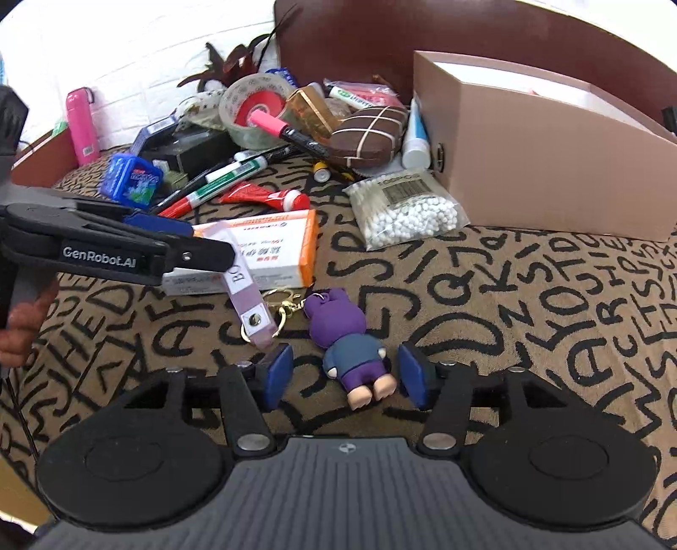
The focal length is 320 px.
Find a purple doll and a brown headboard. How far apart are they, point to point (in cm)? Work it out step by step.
Purple doll: at (353, 356), depth ≈ 14.0 cm
Brown headboard: at (330, 39), depth ≈ 40.5 cm
Offset across the image ≈ 42.1 cm
Depth offset = 40.5 - 14.0 = 26.5 cm
Distance = √(offset across the image² + depth offset²) = √(42.1² + 26.5²) = 49.7 cm
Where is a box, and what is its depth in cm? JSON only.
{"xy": [532, 147], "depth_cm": 18.7}
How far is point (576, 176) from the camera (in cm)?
19.7
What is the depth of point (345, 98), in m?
0.360
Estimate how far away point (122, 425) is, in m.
0.051
